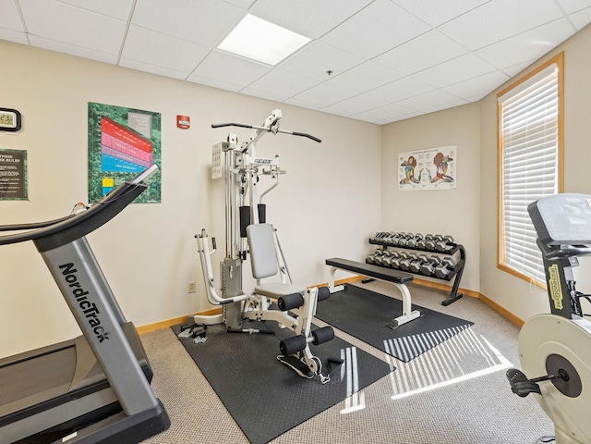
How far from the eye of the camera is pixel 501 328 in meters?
2.90

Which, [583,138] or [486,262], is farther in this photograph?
[486,262]

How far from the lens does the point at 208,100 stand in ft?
10.5

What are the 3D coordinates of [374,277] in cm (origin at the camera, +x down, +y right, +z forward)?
(62, 89, 340)

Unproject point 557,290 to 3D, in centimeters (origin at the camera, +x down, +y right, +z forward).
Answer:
(30, 114, 132)

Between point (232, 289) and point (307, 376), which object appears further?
point (232, 289)

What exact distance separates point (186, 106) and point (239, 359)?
244 centimetres

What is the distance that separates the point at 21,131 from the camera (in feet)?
7.72

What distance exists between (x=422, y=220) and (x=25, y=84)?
4.56 metres

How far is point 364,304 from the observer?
3625mm

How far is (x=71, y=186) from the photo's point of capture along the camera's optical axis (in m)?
2.55

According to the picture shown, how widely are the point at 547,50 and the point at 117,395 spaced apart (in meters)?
3.82

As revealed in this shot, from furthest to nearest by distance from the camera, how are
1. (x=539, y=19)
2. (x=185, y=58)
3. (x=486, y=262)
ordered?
(x=486, y=262) > (x=185, y=58) > (x=539, y=19)

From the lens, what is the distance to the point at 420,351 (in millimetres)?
2514

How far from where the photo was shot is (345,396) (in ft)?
6.31

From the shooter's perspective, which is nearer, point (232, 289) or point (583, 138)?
point (583, 138)

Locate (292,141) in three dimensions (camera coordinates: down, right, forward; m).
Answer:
(-1.03, -0.04, 3.85)

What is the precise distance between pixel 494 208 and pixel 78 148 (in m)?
4.24

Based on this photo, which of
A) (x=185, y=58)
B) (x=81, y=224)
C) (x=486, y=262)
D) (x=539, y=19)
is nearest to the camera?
(x=81, y=224)

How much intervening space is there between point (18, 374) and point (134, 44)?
2.31m

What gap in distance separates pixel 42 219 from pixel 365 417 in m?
2.78

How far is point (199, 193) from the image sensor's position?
317 centimetres

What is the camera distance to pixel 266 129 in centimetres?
255
